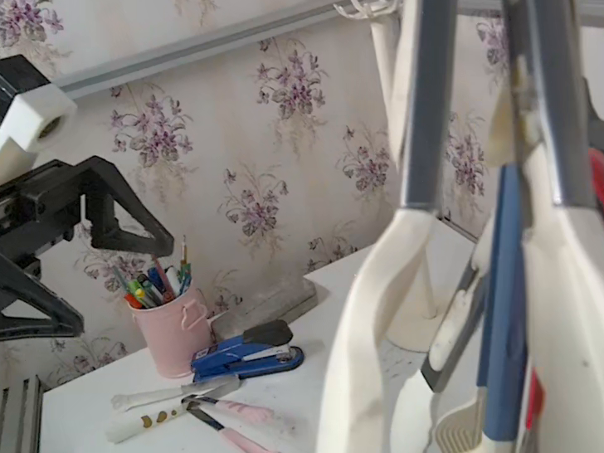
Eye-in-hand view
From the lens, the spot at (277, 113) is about 91 cm away.
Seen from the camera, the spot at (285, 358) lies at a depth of 78 cm.
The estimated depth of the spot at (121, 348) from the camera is 95 cm.
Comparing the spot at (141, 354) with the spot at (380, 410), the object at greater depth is the spot at (141, 354).
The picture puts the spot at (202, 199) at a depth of 92 cm.
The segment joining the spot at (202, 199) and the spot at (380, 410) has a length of 86 cm.
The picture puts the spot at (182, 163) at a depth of 89 cm.
